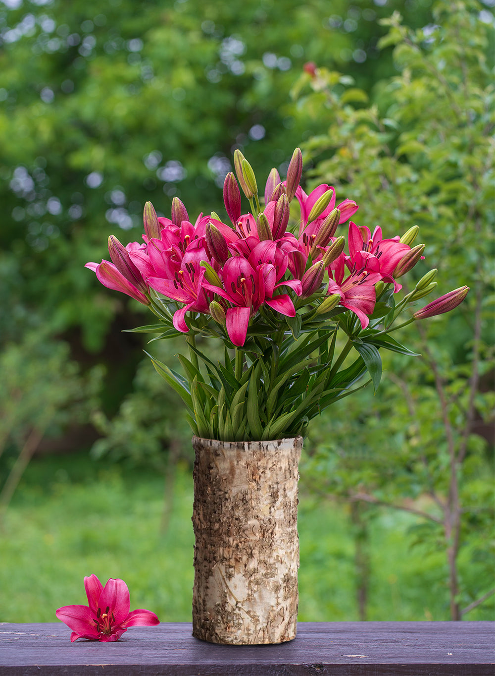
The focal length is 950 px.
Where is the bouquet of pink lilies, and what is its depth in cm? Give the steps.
Location: (270, 302)
Opposite edges: (100, 280), (456, 305)
Size in pixels = √((456 - 100)² + (305 - 280)²) = 357 px
Real size ≈ 42.5 cm
Distance from the camera = focal length × real size / size in pixels = 950 × 42.5 / 357 = 113.1 cm
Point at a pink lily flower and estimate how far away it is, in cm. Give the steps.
Location: (104, 612)
Opposite edges: (57, 616), (153, 612)
Size in pixels = √((153 - 57)² + (616 - 612)²) = 96 px
Real size ≈ 12.0 cm
Distance from the camera = focal length × real size / size in pixels = 950 × 12.0 / 96 = 118.8 cm
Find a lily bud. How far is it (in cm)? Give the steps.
Location: (125, 264)
Opposite edges: (108, 238), (144, 293)
Size in pixels = √((144 - 108)² + (293 - 238)²) = 66 px
Real size ≈ 7.8 cm
Distance from the camera = focal length × real size / size in pixels = 950 × 7.8 / 66 = 112.3 cm
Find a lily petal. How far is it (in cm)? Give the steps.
Location: (115, 599)
Opposite edges: (113, 578), (119, 624)
Size in pixels = √((119 - 113)² + (624 - 578)²) = 46 px
Real size ≈ 5.8 cm
Distance from the camera = focal length × real size / size in pixels = 950 × 5.8 / 46 = 119.8 cm
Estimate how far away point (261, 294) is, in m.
1.074
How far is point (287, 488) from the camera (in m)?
1.165
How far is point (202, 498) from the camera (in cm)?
117.1
